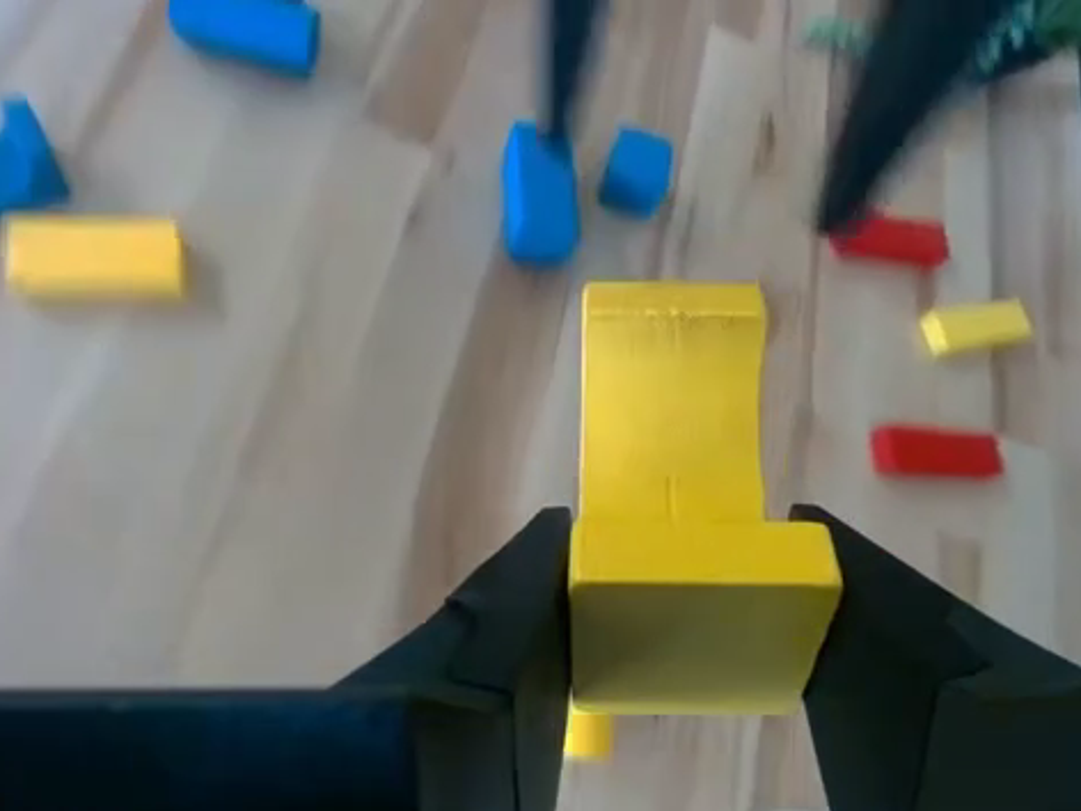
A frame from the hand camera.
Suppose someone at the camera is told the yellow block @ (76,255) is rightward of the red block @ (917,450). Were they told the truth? no
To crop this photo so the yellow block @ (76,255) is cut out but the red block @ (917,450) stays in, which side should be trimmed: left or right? left
